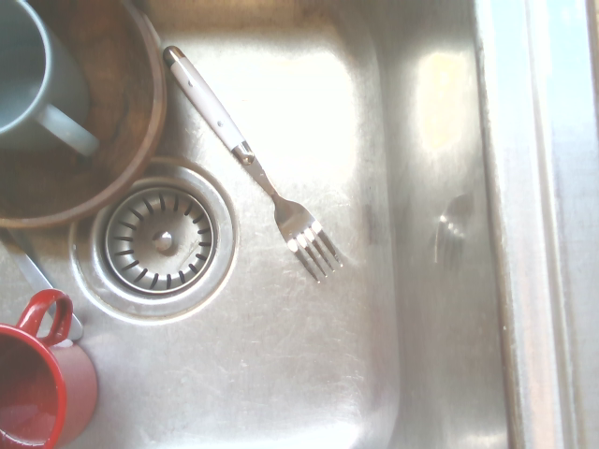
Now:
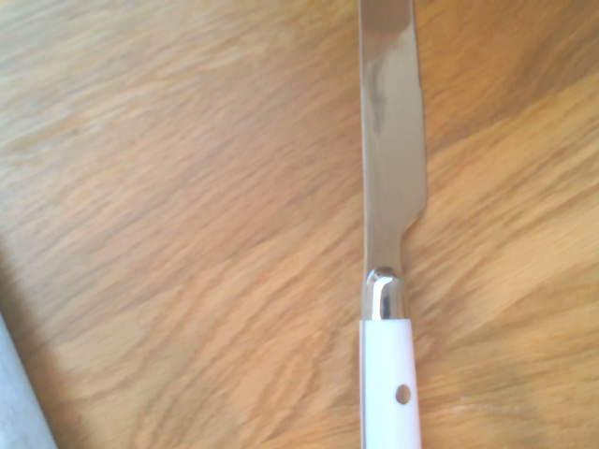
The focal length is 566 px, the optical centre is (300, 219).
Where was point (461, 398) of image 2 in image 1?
out of view
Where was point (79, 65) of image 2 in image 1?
out of view
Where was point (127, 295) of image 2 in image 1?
out of view
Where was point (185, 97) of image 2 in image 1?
out of view
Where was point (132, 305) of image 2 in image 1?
out of view
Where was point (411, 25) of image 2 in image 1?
out of view
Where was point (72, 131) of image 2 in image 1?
out of view
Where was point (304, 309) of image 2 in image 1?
out of view
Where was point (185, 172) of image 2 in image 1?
out of view
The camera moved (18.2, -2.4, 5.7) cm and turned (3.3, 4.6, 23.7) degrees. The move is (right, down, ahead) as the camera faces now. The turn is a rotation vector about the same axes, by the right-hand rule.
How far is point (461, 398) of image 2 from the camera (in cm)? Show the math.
Match in image 1: out of view, so can't triangulate
Depth ~ 16.7 cm
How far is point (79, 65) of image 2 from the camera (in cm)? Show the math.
Match in image 1: out of view, so can't triangulate
Depth ~ 17.5 cm
